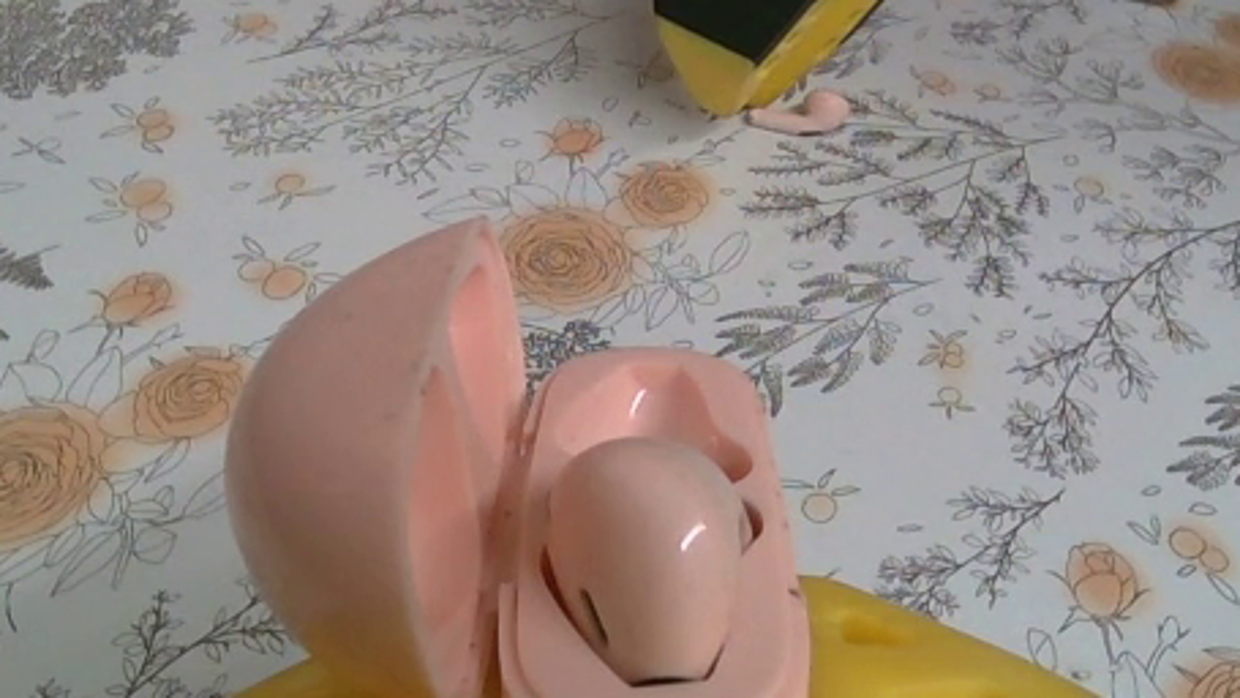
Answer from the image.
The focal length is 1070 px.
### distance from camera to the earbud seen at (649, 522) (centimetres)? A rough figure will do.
7

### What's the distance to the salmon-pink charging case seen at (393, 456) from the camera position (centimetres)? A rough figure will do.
6

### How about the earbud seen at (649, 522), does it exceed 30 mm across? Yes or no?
No.

